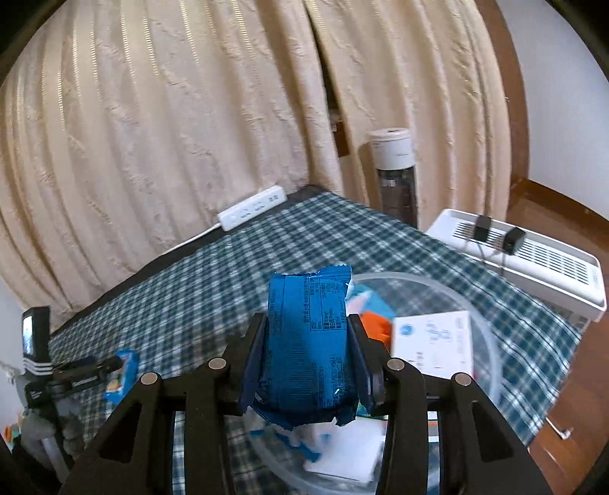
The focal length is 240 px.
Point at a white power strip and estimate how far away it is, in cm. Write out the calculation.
Position in the image: (252, 206)
Edges: (220, 223), (284, 190)
Size in pixels = √((284 − 220)² + (223 − 190)²) = 72 px
Real size ≈ 18.8 cm
Distance from the camera = focal length × real size / size in pixels = 240 × 18.8 / 72 = 62.7 cm
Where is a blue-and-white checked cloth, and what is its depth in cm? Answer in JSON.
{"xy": [178, 318], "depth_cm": 34.3}
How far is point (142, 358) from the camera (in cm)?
28.4
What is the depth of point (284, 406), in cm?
8.3
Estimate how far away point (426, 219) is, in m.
0.828
